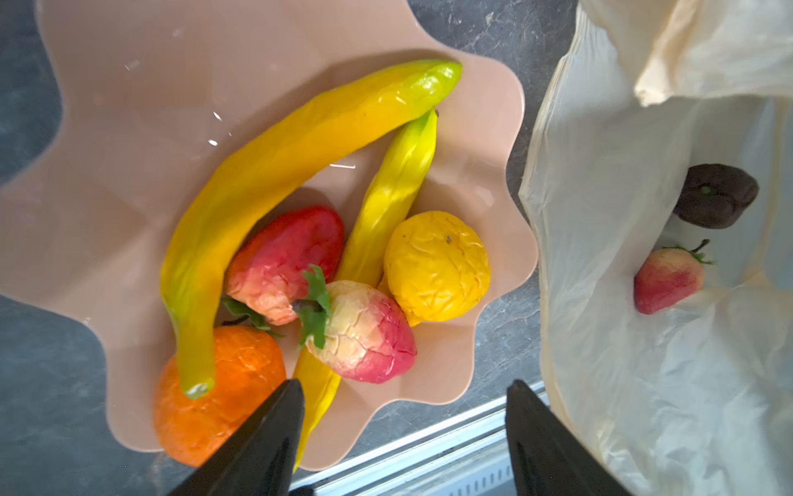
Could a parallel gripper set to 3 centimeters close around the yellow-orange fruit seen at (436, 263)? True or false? false
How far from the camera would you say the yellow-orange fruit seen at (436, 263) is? approx. 14.5 centimeters
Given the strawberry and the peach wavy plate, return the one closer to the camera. the peach wavy plate
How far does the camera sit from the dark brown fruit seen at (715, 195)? approx. 27.6 centimeters
